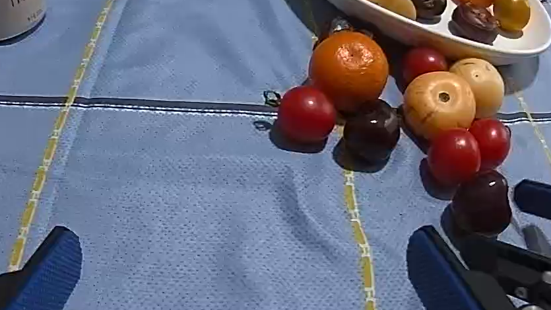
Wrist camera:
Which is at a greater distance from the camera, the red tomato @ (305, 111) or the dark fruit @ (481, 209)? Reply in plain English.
The red tomato is the more distant one.
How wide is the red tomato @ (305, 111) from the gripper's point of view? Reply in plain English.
Roughly 30 millimeters.
